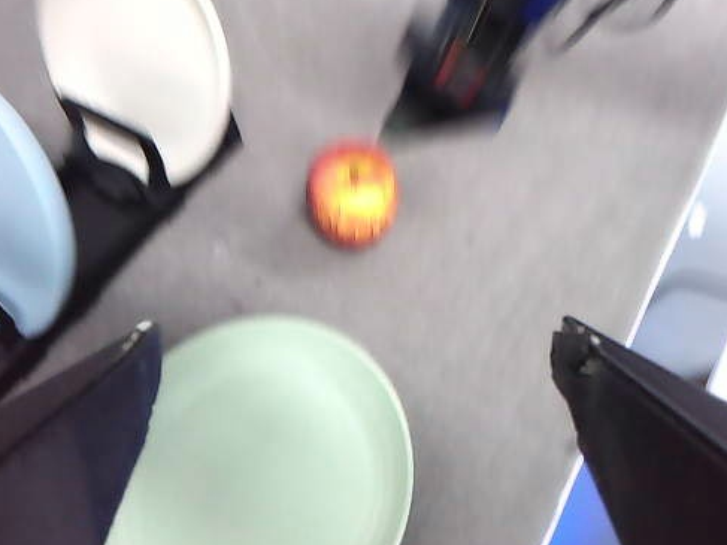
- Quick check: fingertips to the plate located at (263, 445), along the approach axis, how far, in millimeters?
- about 248 millimeters
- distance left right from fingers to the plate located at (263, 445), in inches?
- left 2.5 inches
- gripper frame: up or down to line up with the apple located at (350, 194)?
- down
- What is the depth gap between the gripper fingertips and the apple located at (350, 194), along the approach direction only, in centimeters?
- about 34.5 centimeters
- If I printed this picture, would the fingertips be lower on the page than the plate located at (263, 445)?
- no
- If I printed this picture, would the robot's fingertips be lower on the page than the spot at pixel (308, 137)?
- yes
